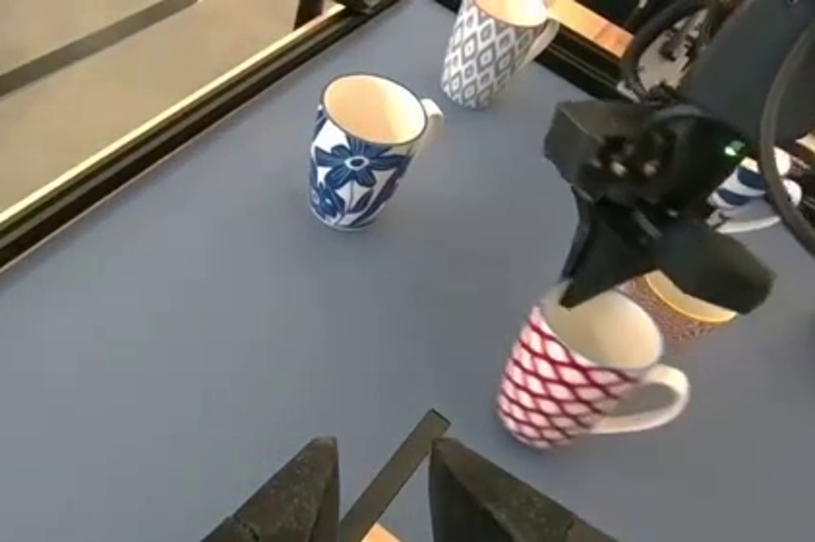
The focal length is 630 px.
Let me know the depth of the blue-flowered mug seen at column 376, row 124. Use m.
approx. 0.508 metres
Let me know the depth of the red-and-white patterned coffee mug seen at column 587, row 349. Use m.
approx. 0.424 metres
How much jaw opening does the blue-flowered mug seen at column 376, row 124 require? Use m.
approx. 0.079 metres
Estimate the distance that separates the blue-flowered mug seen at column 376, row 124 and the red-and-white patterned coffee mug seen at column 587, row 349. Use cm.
approx. 24.3 centimetres
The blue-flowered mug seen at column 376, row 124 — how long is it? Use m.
approx. 0.126 metres
